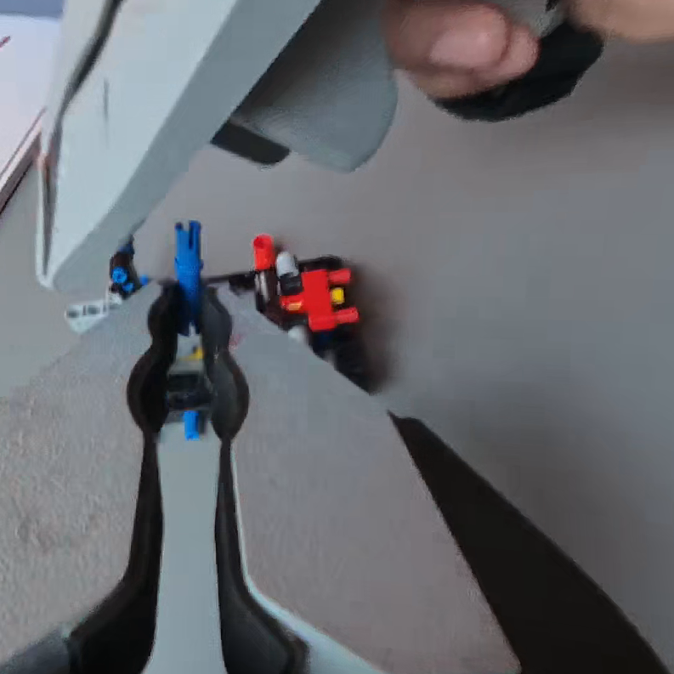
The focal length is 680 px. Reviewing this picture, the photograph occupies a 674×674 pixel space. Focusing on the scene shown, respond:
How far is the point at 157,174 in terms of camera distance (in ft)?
0.338

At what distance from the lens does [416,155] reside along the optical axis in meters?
0.304

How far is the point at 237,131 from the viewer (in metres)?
0.148

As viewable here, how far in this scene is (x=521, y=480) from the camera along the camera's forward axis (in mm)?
226

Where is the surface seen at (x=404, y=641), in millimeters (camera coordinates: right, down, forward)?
(6, 30, 69)

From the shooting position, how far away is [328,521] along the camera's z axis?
0.081 meters

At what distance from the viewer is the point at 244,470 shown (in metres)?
0.087

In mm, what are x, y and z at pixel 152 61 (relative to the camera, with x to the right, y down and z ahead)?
(-28, -40, 98)

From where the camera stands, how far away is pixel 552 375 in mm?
246

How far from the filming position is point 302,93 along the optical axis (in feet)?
0.407

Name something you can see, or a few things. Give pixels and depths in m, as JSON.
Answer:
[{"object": "blue pin", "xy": [186, 258], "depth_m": 0.138}]
